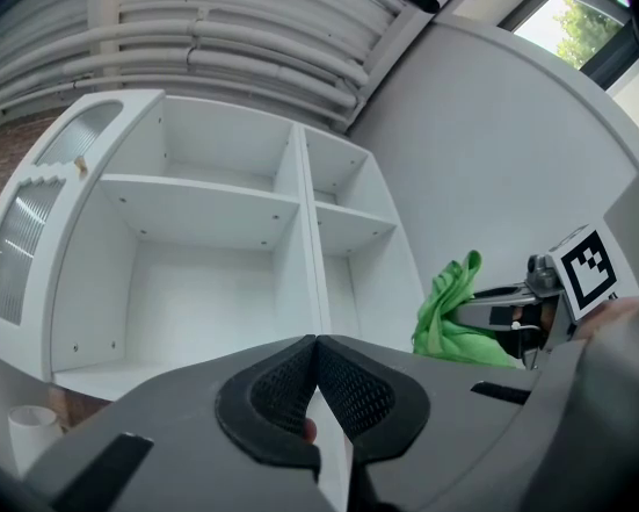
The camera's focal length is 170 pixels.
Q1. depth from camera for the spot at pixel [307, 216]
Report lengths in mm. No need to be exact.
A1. Depth: 329 millimetres.

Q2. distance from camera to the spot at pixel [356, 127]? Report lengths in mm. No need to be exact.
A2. 1195 millimetres or so.

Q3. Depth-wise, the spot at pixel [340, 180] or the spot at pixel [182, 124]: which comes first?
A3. Closer: the spot at pixel [182, 124]

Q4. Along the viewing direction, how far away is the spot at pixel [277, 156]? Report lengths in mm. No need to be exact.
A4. Depth: 546 millimetres.

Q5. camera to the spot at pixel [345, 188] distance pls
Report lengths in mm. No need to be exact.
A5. Somewhere near 704 millimetres.

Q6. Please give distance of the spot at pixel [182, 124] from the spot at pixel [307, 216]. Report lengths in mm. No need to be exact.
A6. I'd say 495 millimetres.

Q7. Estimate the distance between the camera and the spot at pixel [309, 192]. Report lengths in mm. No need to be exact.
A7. 352 millimetres or so.

